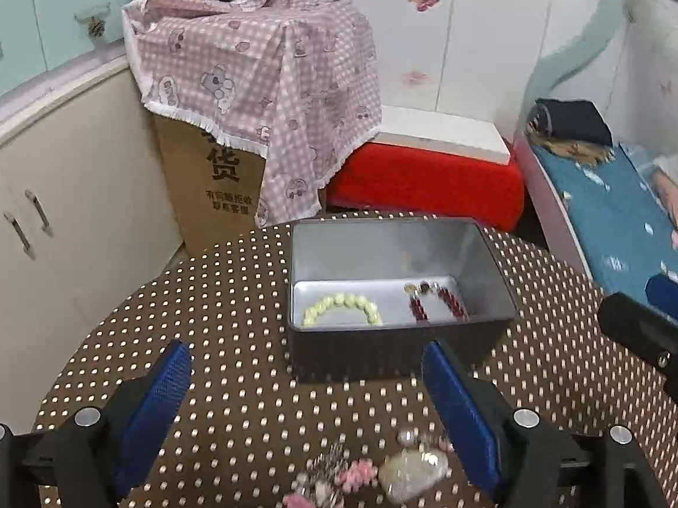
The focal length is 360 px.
For the box at (368, 257), the width is 11.3 centimetres.
The z-distance from the camera to the box at (368, 257) is 28.4 centimetres.
The camera sees the pink checked cloth at a depth of 72.2 centimetres.
